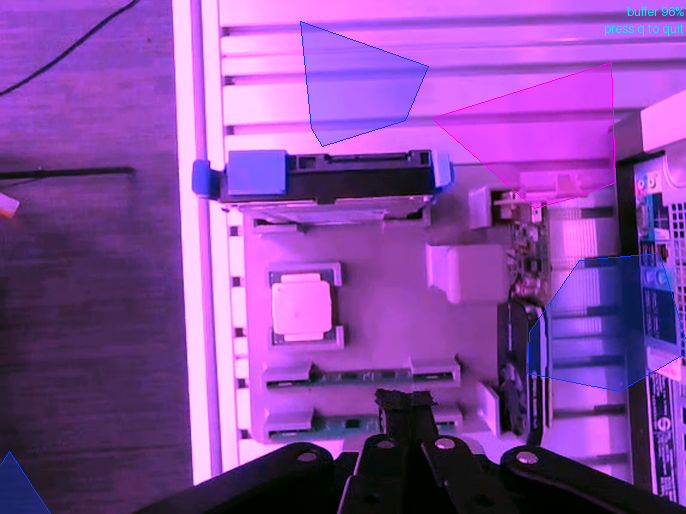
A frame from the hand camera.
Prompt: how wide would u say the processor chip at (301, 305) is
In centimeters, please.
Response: Roughly 4.3 centimetres

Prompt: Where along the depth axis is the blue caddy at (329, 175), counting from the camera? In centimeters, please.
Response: Roughly 21.8 centimetres

